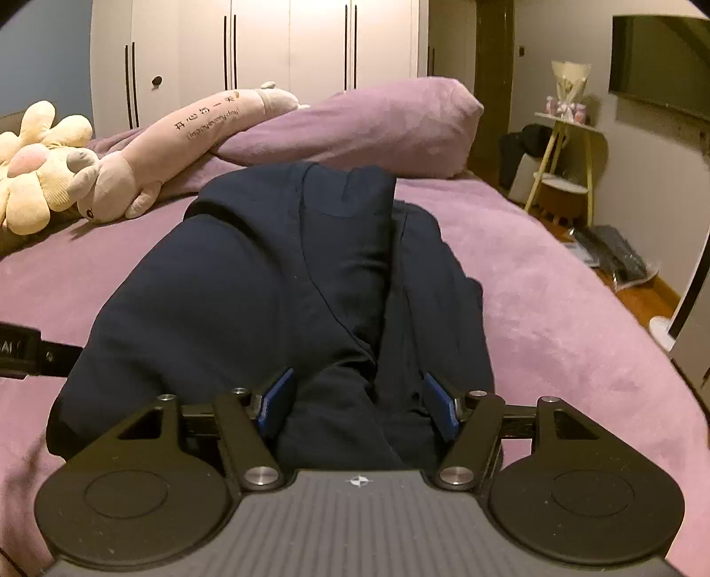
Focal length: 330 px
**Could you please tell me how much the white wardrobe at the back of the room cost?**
I'm sorry, but I can't tell the wardrobe's cost from the photo.

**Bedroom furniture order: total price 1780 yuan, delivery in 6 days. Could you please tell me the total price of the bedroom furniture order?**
1780 yuan.

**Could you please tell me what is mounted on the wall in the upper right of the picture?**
It is a flat-screen television.

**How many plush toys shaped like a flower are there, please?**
Just one.

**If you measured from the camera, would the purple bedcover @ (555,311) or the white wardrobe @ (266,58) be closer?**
The purple bedcover.

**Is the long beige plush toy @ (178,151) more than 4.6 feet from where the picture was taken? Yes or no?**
No.

